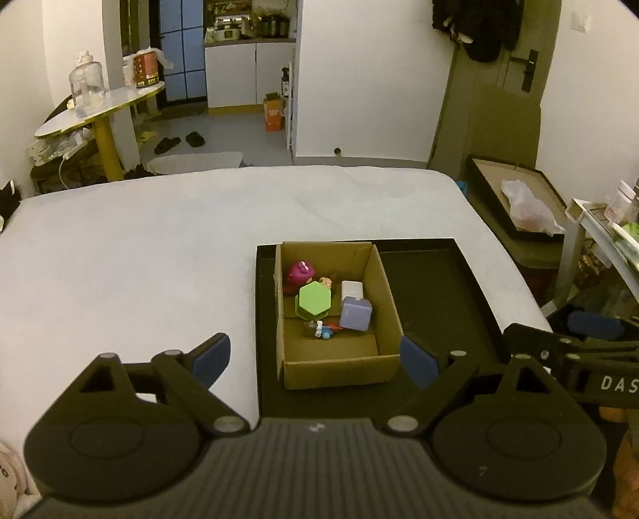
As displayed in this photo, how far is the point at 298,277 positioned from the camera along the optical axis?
1.385 feet

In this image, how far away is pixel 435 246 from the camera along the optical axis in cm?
56.0

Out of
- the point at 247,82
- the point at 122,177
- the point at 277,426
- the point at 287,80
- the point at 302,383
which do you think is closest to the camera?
the point at 277,426

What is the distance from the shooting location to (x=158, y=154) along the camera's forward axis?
175.1 cm

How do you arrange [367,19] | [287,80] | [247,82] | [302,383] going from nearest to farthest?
[302,383] → [367,19] → [287,80] → [247,82]

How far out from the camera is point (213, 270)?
505mm

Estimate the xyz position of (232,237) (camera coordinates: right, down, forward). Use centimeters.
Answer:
(-16.6, -5.9, 57.0)

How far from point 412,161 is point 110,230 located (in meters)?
1.71

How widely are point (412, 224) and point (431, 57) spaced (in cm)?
128.9

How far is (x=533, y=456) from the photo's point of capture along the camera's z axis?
1.55 inches

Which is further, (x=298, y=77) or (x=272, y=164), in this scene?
(x=272, y=164)

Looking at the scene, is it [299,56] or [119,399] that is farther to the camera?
[299,56]

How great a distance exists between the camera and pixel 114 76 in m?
1.10

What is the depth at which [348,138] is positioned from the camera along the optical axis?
1607 millimetres

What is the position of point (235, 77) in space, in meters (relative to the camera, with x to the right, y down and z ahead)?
(-0.696, -1.639, 2.126)

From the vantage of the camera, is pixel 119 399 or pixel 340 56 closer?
pixel 119 399

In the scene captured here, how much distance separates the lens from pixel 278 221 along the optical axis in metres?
0.61

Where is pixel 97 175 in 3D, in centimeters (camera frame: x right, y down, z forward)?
(-106.9, -45.1, 111.4)

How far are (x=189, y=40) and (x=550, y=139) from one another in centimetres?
304.2

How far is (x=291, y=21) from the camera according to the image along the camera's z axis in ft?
6.43

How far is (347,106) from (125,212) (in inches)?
51.17

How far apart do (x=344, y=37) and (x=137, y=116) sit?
228.9 centimetres

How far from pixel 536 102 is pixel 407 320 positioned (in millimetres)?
1023
